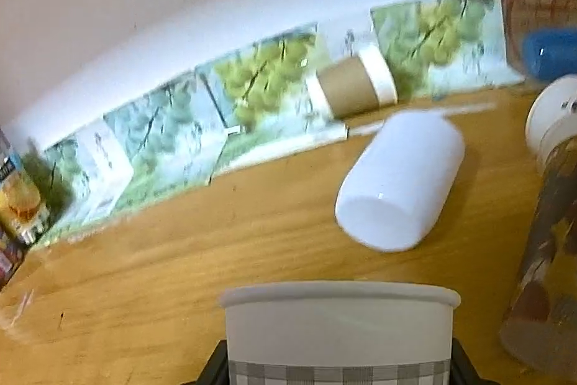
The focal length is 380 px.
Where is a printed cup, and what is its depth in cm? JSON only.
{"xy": [339, 371], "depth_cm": 7.5}
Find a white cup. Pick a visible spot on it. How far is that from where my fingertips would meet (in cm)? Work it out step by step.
Where the fingertips would meet: pixel (344, 353), depth ≈ 12.9 cm
White cup: pixel (390, 199), depth ≈ 20.9 cm
Forward = object depth - fingertip depth = 20.9 - 12.9 = 8.0 cm
Right of the fingertips ≈ 2.6 cm
Down from the fingertips ≈ -6.3 cm
Distance = √(forward² + right² + down²) = √(8.0² + 2.6² + (-6.3)²) = 10.5 cm
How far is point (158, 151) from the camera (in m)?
0.465
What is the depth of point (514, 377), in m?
0.164
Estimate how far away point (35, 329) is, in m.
0.294
